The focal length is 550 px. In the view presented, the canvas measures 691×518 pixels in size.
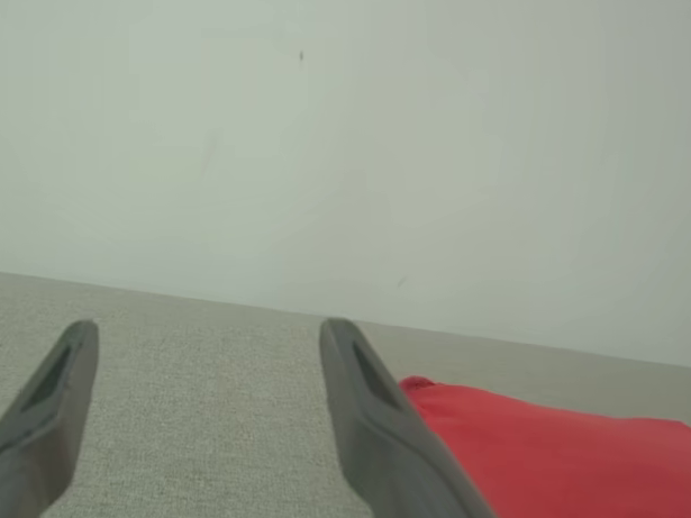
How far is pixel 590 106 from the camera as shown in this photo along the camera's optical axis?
74.3 cm

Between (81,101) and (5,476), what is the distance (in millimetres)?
623

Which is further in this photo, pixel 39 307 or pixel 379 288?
pixel 379 288

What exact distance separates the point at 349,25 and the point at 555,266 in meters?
0.40

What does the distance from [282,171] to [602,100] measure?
38.0 centimetres

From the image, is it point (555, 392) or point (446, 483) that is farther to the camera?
point (555, 392)

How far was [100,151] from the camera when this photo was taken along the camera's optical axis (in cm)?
61.0

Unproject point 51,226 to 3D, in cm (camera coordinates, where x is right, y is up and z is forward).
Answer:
(-35.6, 4.5, 61.7)

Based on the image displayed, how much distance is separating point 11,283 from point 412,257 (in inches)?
19.10

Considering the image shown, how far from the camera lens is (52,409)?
7.4cm

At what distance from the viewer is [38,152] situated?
59.1 cm

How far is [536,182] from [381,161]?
7.69 inches

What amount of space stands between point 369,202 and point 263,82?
0.627 feet

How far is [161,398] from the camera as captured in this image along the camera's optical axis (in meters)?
0.33

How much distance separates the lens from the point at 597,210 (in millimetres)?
785

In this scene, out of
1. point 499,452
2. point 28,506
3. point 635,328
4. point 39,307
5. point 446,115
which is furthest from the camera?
point 635,328

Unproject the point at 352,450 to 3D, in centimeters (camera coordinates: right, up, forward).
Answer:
(0.1, -3.0, 8.6)

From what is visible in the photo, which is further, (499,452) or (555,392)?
(555,392)

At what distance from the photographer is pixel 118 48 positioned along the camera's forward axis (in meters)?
0.59

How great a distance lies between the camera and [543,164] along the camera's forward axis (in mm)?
749

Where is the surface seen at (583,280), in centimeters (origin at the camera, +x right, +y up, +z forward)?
(30.3, -3.2, 81.1)

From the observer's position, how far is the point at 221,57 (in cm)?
62.0

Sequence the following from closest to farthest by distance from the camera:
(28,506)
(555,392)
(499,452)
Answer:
(28,506)
(499,452)
(555,392)
